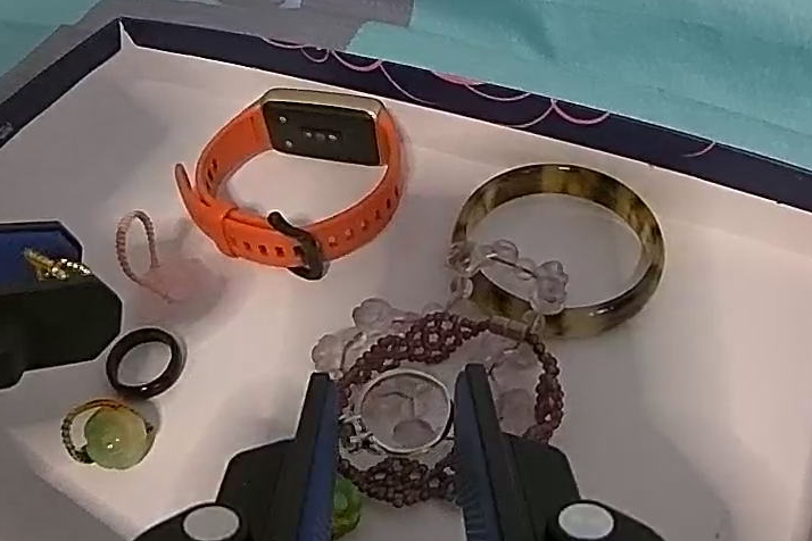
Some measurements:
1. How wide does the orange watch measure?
Best guess: 6.7 cm.
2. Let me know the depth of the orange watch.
I'd estimate 22.9 cm.
